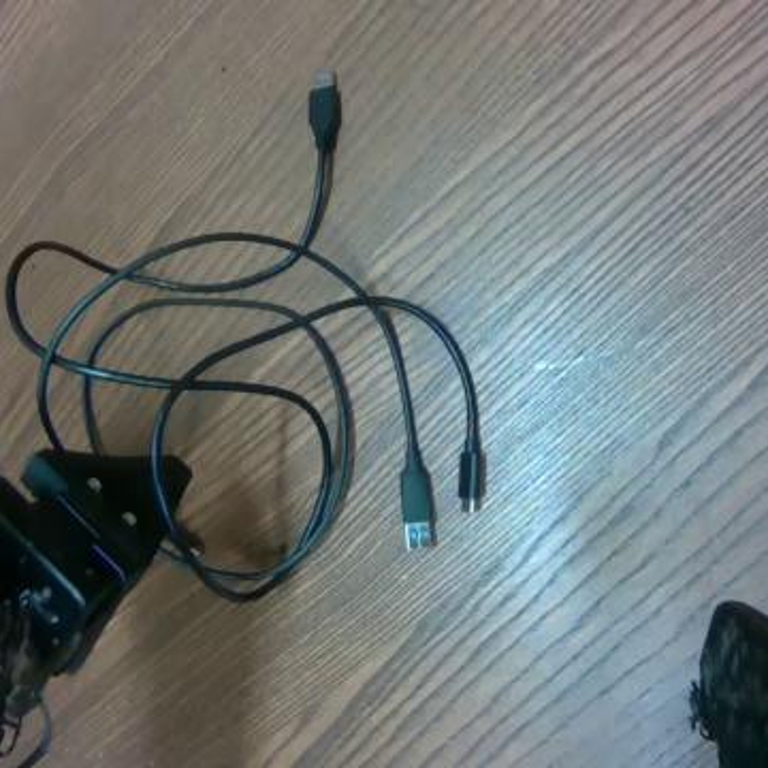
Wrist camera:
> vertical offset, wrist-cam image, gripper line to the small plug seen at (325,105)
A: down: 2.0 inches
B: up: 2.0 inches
B: up: 2.0 inches
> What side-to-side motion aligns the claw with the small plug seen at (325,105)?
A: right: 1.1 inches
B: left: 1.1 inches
B: left: 1.1 inches
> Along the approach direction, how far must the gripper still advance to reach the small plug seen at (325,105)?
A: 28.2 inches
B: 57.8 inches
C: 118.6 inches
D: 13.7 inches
D: 13.7 inches
